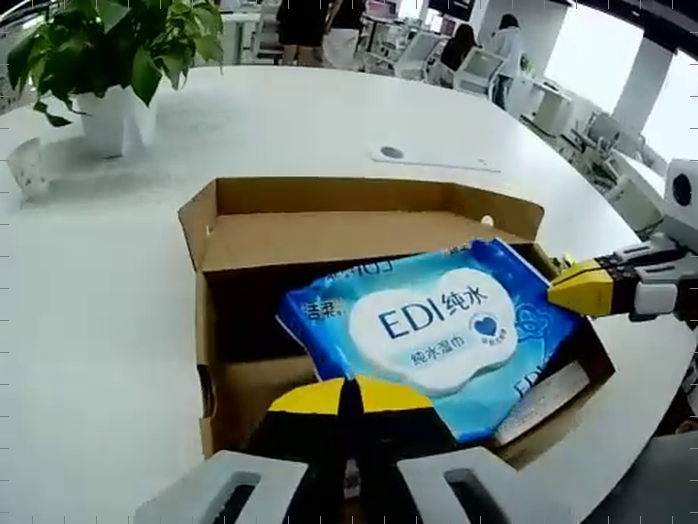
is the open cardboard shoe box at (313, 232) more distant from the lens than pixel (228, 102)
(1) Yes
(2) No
2
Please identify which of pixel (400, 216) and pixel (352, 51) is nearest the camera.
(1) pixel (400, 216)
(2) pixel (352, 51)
1
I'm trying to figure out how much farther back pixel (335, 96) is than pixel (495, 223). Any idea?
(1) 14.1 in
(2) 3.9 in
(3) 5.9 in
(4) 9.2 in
1
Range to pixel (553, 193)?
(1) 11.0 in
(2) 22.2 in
2
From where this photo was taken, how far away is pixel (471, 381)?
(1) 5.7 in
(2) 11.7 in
1
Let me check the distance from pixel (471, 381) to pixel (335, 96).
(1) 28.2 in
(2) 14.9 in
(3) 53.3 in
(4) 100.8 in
1
